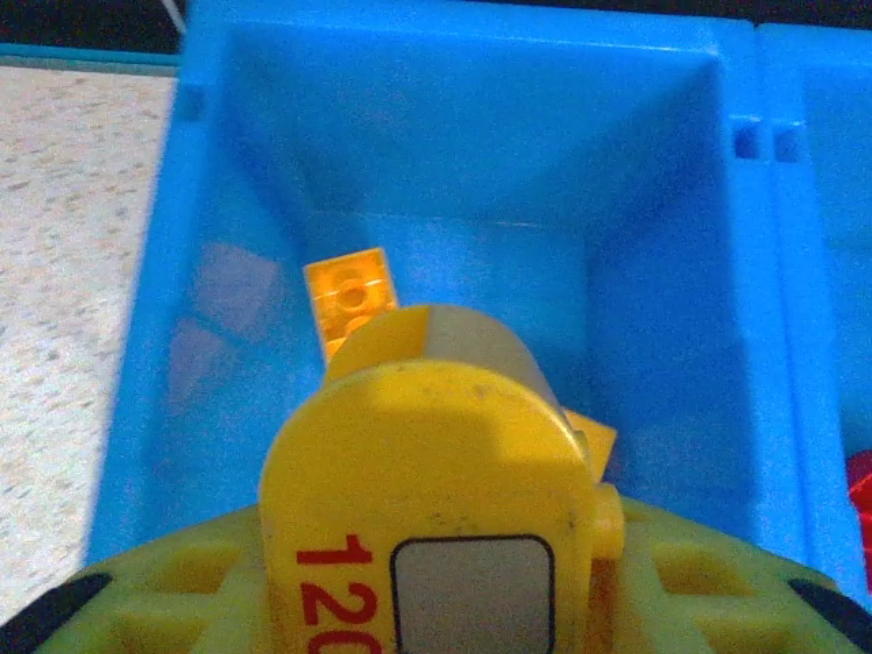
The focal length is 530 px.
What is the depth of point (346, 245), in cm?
23.8
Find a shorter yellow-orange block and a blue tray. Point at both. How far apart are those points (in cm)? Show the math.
Shorter yellow-orange block: pixel (349, 286), depth ≈ 21.0 cm
Blue tray: pixel (815, 67), depth ≈ 14.3 cm
Offset in the image plane ≈ 14.8 cm
Depth offset = 21.0 − 14.3 = 6.7 cm
Distance = √(offset in the image plane² + depth offset²) = √(14.8² + 6.7²) = 16.2 cm
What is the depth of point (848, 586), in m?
0.110
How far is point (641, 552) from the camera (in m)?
0.068
